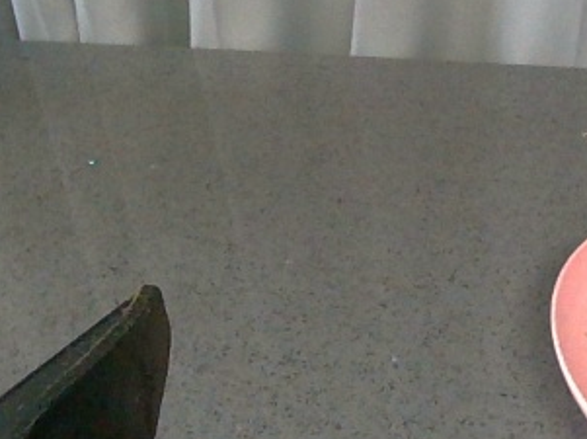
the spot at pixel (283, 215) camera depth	534 millimetres
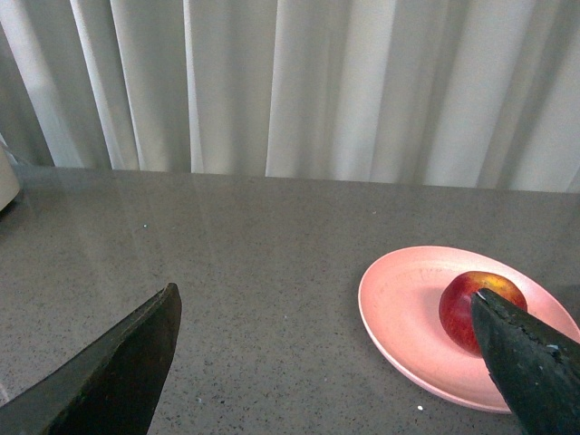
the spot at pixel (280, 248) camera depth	532 millimetres
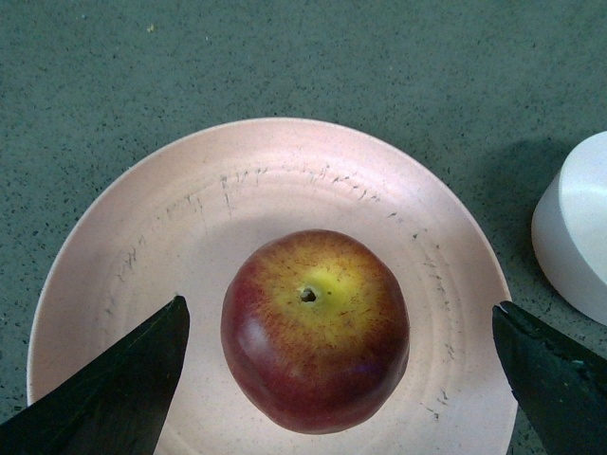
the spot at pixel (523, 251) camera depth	230 millimetres
